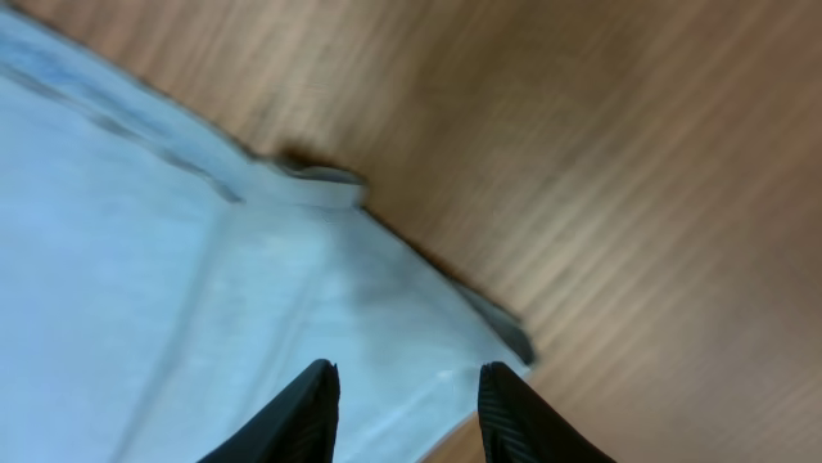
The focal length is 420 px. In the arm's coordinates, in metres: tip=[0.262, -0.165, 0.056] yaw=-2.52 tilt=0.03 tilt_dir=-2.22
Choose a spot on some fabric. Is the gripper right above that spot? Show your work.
Fabric: pixel (203, 270)
Where the gripper would land: (403, 254)
Error right in the image ≈ -0.074 m
Error up in the image ≈ -0.007 m
Image right, in the arm's axes = (cos(yaw), sin(yaw)) = (cos(-2.52), sin(-2.52)) = (-0.813, -0.582)
Image up, in the arm's axes = (-sin(yaw), cos(yaw)) = (0.582, -0.813)
Move = error right * image right + error up * image up = -0.074 * (-0.813, -0.582) + (-0.007) * (0.582, -0.813) = (0.056, 0.049) m
New position = tip + move = (0.262, -0.165) + (0.056, 0.049) = (0.318, -0.116) m
Length of the move = sqrt(0.056^2 + 0.049^2) = 0.074 m
Lined up (within 0.02 m)? 0.074 >= 0.02, so no
